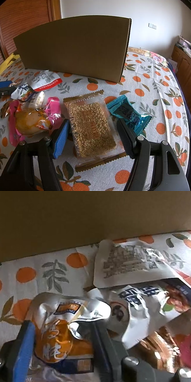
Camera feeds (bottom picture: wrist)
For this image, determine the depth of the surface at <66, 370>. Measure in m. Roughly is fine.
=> 0.09m
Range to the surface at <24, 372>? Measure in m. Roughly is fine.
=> 0.08m
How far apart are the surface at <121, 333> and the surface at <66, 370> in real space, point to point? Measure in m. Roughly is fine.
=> 0.05m
